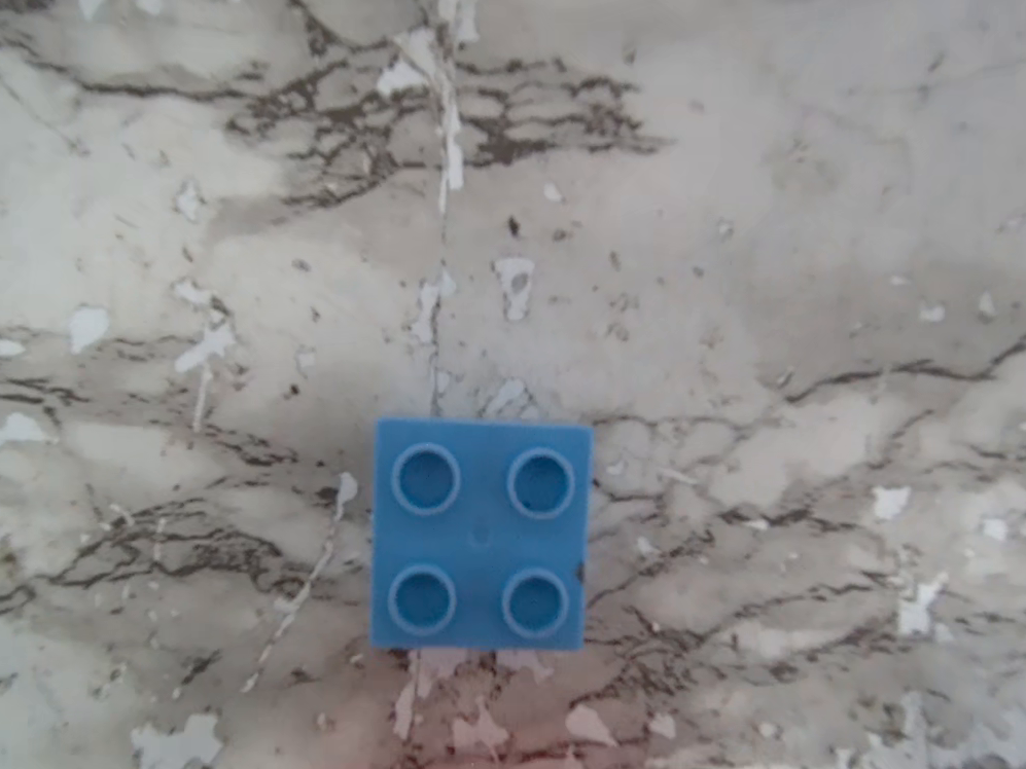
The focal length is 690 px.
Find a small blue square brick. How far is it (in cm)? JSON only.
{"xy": [479, 489], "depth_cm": 10.0}
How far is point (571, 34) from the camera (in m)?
0.113
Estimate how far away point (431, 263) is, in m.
0.115
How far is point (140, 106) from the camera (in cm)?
11.0
